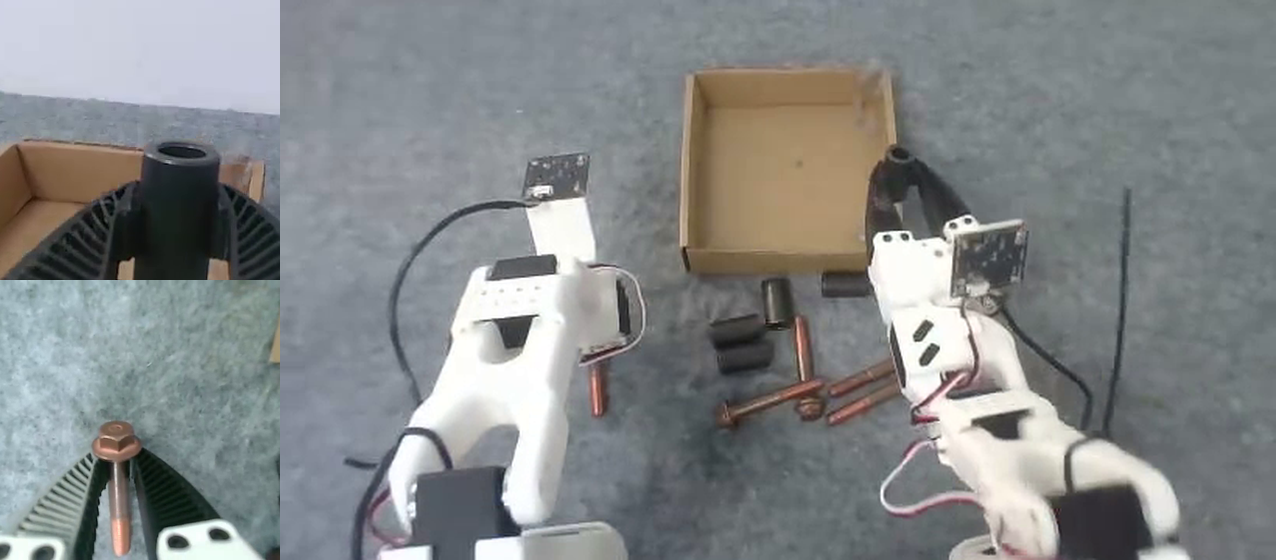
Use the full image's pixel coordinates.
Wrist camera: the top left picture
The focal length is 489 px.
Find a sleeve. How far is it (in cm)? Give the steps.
Location: (177, 252)
Edges: (136, 222), (218, 222)
Apparent span = 218 - 136 = 82 px
Physical span ~ 2.0 cm
Depth = focal length * physical span / apparent span = 489 * 2.0 / 82 = 11.9 cm
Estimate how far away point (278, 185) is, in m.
0.36
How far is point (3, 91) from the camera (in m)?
0.49
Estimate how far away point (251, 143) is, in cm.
41.6
